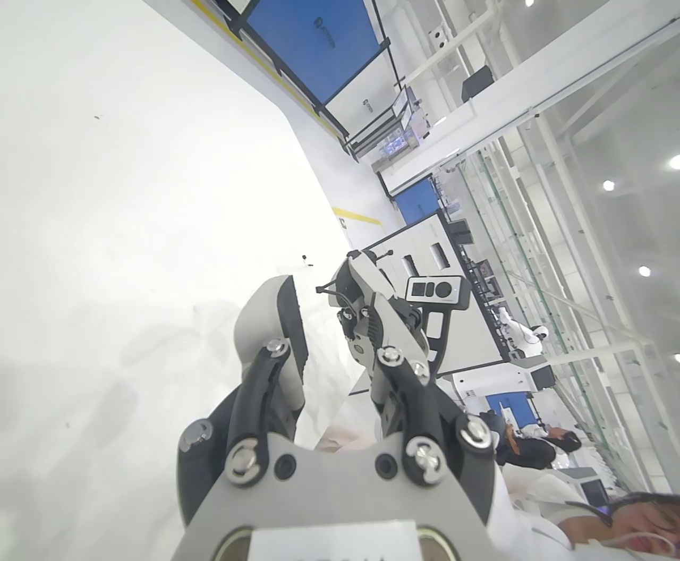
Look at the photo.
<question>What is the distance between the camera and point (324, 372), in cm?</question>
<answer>31 cm</answer>
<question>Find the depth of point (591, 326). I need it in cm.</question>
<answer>384 cm</answer>
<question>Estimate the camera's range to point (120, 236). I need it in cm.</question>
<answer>18 cm</answer>
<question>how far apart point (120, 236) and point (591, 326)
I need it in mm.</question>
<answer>5685 mm</answer>
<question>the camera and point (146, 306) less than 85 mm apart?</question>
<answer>No</answer>
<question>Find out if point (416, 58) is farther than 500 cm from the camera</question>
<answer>No</answer>
